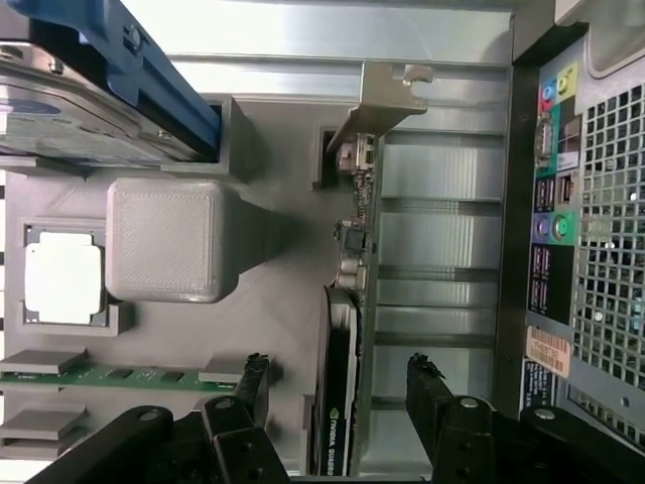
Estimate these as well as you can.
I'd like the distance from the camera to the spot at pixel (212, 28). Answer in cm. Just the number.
23.1

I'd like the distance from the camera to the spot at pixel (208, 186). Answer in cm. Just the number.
9.0

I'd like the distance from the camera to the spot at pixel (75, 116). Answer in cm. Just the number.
12.3

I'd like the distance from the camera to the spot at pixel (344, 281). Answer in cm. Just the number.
16.5

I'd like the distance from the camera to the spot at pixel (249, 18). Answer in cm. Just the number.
23.1

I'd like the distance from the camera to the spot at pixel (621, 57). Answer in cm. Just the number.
15.7

